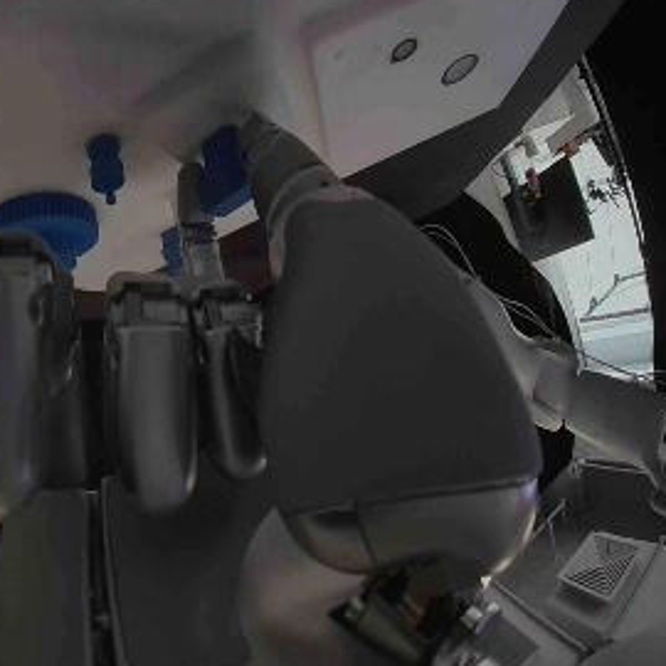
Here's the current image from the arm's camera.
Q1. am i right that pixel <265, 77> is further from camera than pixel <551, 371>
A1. no

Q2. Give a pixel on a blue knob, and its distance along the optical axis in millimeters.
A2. <43, 225>, 105 mm

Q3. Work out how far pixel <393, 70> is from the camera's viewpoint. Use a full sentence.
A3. Pixel <393, 70> sits 130 mm from the camera.

